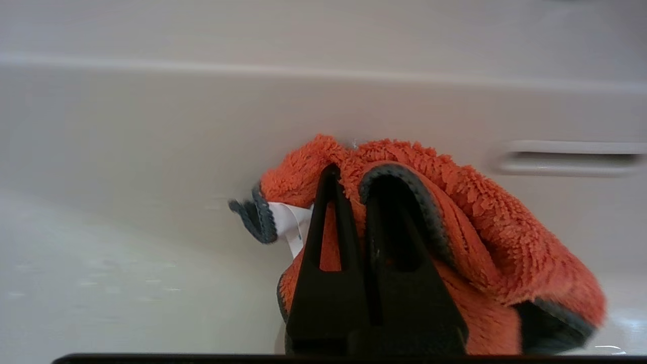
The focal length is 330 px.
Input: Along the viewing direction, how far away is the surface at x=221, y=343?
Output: 0.170 meters, roughly.
